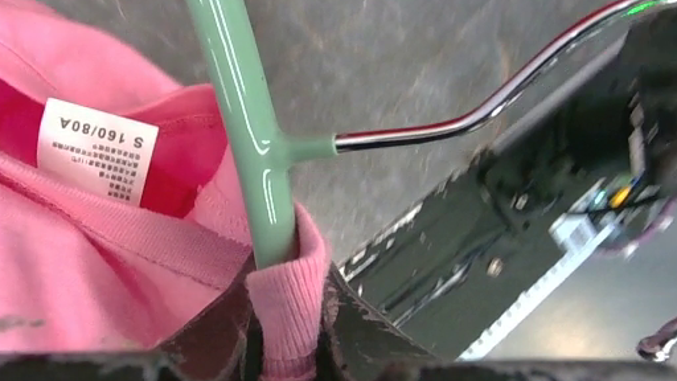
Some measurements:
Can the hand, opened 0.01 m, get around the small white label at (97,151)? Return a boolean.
False

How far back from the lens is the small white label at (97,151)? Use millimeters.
187 mm

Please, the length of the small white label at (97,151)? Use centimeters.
4.4 cm

